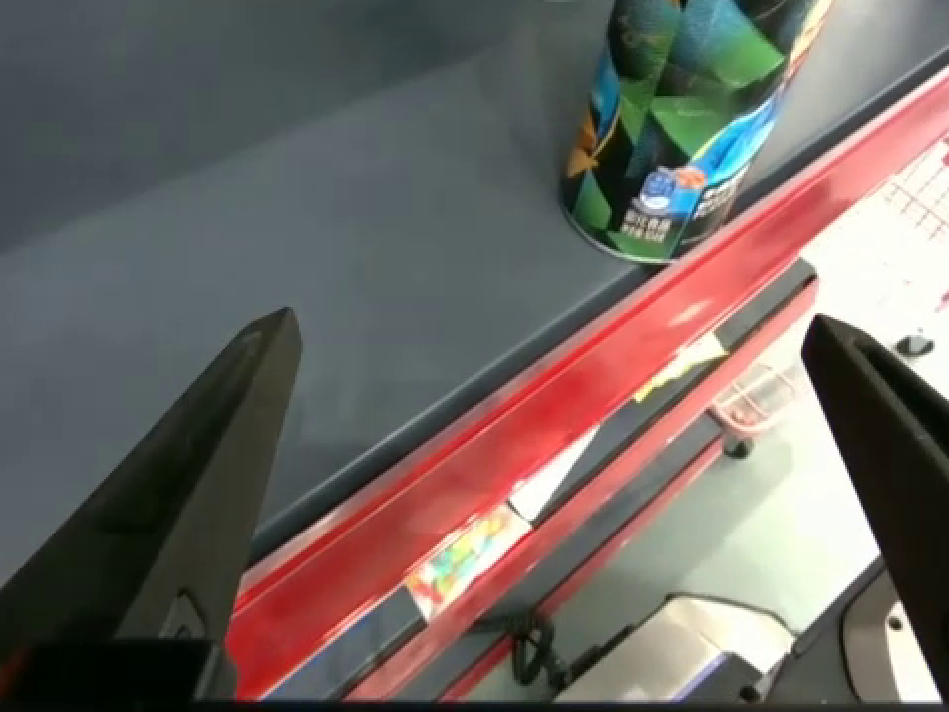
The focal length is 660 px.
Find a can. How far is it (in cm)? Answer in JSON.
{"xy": [704, 50], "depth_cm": 17.6}
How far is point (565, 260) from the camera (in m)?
0.245
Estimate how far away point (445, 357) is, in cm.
21.8
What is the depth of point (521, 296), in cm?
23.4
